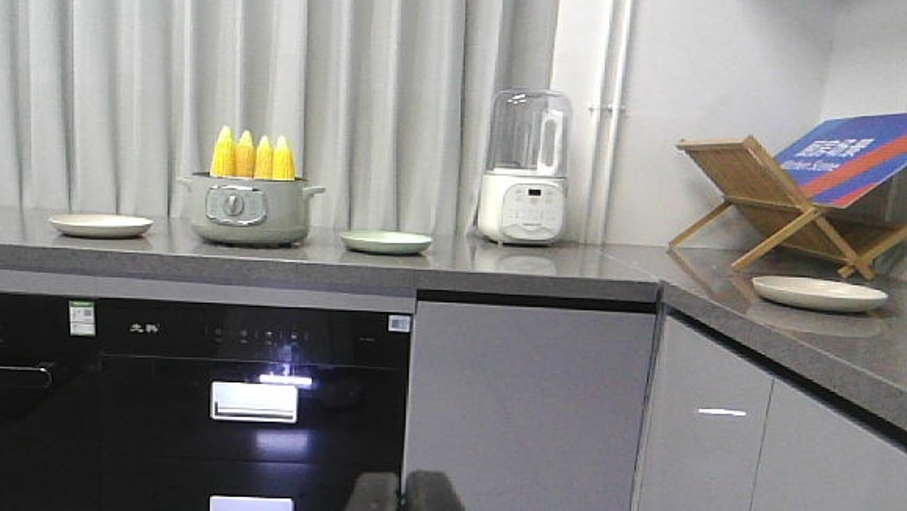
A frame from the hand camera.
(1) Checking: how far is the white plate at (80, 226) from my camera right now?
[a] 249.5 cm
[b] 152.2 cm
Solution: b
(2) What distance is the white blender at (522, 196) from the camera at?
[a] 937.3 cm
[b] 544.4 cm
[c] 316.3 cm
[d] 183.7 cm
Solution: d
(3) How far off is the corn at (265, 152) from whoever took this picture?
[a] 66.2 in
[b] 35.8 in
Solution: a
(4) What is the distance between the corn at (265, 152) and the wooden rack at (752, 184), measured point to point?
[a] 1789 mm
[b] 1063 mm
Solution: b
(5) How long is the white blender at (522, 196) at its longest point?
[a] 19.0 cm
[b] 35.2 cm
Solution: b
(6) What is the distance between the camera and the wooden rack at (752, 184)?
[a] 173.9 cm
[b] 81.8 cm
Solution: a
